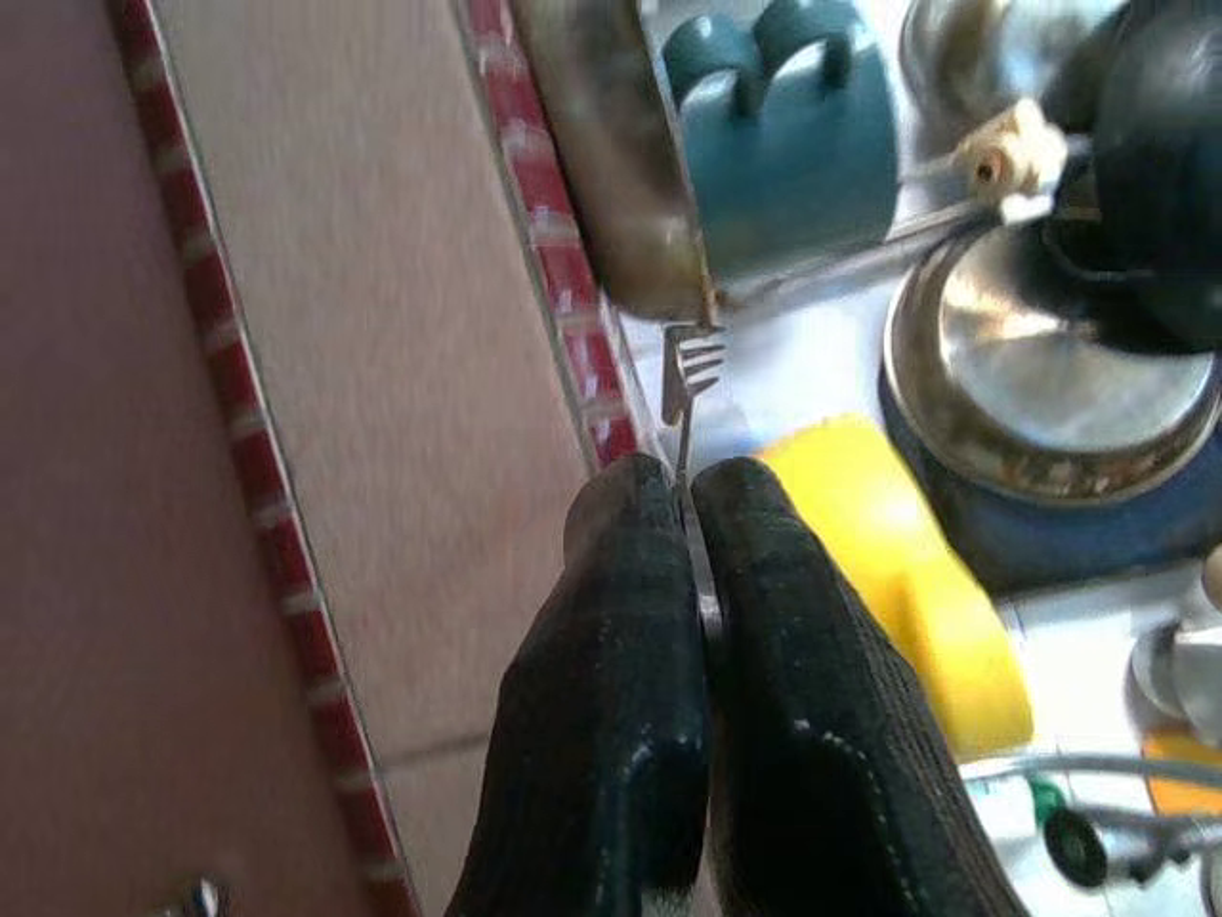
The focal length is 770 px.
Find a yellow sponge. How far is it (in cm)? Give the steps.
Pixel: (850, 488)
Opposite edges: (810, 428), (1018, 743)
Size in pixels = sqrt((1018 - 810)^2 + (743 - 428)^2) = 377 px
Actual size: about 10.3 cm
Distance from the camera = focal length * actual size / size in pixels = 770 * 10.3 / 377 = 21.0 cm
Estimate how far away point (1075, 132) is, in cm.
59.8
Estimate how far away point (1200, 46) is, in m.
0.542
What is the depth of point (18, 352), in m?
0.228
